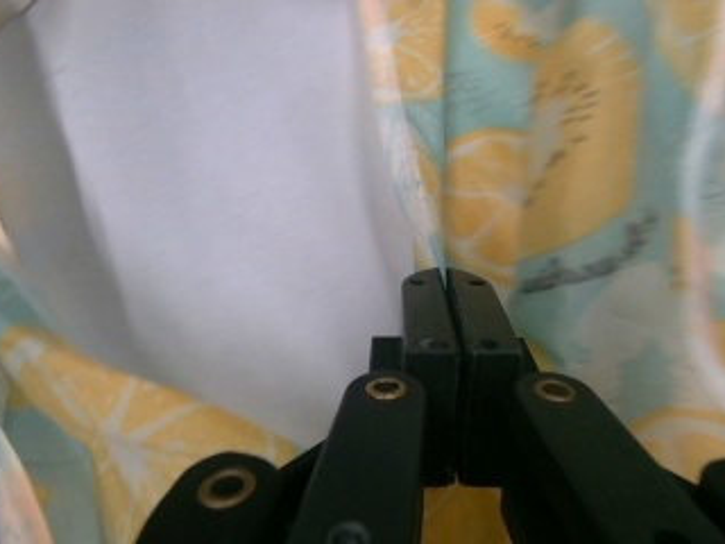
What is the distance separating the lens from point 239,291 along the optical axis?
0.326 ft

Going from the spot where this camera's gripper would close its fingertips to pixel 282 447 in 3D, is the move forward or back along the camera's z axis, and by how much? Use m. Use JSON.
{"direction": "back", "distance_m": 0.023}

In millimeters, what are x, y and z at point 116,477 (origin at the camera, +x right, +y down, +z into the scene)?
(-41, 35, 85)

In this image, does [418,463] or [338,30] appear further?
[338,30]

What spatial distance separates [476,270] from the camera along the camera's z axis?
10.2cm

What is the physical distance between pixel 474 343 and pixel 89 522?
0.070 meters

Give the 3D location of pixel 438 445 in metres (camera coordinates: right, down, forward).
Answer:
(0.012, 0.027, 0.076)

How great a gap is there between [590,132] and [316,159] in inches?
2.76

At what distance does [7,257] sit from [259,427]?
62 mm

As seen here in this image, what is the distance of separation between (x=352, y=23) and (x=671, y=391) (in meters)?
0.135

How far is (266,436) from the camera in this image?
0.090 m

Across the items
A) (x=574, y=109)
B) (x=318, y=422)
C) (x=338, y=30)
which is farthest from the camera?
(x=338, y=30)

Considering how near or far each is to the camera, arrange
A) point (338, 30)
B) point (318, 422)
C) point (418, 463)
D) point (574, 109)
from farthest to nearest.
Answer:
point (338, 30) > point (574, 109) > point (318, 422) > point (418, 463)

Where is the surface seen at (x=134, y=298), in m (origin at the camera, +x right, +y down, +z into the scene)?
(-0.045, 0.005, 0.100)

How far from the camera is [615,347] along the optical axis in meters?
0.093

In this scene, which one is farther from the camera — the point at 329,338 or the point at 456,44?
the point at 456,44

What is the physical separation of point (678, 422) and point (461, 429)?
0.144 ft

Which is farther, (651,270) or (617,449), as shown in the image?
(651,270)

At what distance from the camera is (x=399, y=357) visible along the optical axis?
0.084 metres

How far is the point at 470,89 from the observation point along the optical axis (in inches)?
4.90

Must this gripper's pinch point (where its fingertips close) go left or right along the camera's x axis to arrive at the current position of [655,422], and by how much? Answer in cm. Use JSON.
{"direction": "right", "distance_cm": 3.9}

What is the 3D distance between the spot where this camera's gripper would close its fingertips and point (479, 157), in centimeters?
3.6

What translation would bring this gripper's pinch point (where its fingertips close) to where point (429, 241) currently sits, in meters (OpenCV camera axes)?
(-0.001, -0.013, -0.007)

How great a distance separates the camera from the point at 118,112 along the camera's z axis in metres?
0.142

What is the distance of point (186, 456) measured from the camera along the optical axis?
8.6 cm

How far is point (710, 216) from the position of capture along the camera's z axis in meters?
0.109

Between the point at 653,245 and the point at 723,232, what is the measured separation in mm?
24
